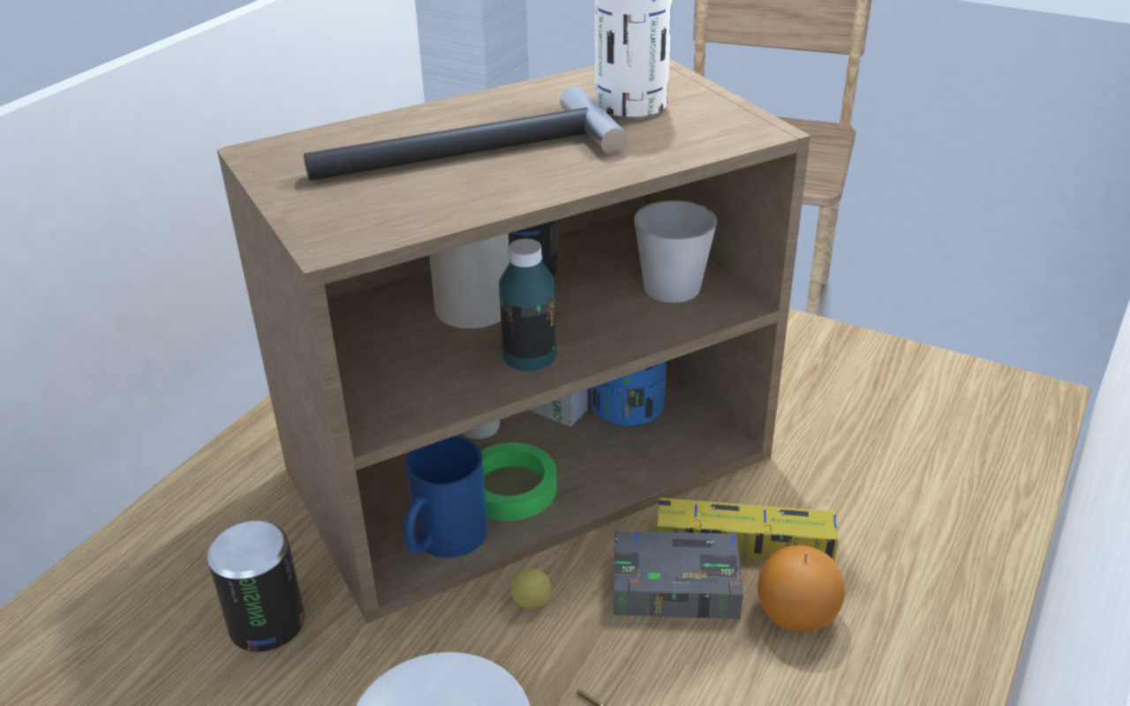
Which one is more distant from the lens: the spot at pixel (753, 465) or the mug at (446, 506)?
the spot at pixel (753, 465)
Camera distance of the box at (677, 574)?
107.8 centimetres
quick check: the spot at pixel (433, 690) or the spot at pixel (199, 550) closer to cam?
the spot at pixel (433, 690)
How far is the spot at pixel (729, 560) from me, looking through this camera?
109.3 centimetres
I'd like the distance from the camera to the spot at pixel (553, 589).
111.2 centimetres
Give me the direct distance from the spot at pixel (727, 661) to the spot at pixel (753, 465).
28.7 centimetres
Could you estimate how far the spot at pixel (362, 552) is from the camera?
102.8 centimetres
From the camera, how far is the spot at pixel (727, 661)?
103.5 centimetres
